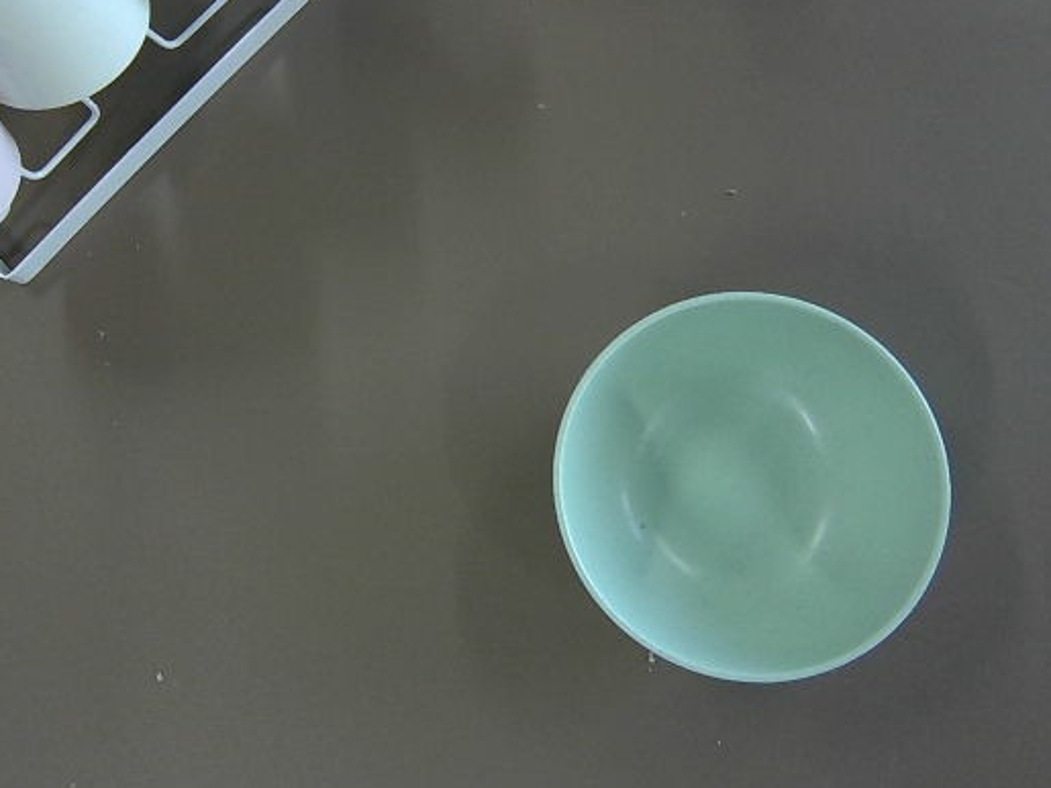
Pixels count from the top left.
Input: Hey, how wide's the bowl (millimetres)?
Output: 136
Input: How much distance separates the camera from the bowl (millimetres)?
Output: 381
Input: If you stretched a string from the bowl at pixel (x=752, y=480) straight to the cup rack at pixel (x=190, y=109), how long would it be (millimetres)?
Output: 297
